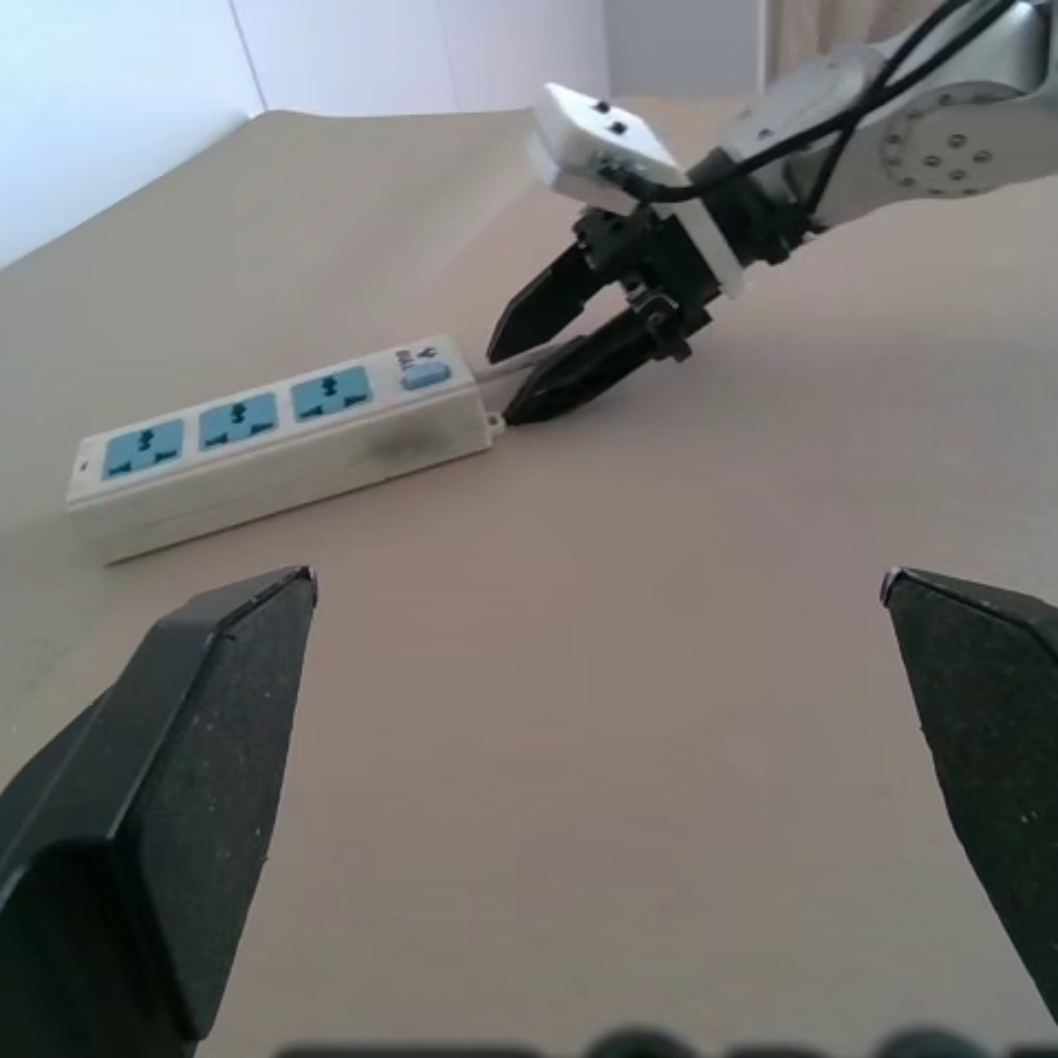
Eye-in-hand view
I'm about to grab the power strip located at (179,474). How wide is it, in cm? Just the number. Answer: 5.4
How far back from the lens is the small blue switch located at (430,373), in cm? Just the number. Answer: 37.0
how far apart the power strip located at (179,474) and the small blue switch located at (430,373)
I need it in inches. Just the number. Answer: 4.4
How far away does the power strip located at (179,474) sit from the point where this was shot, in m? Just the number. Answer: 0.352
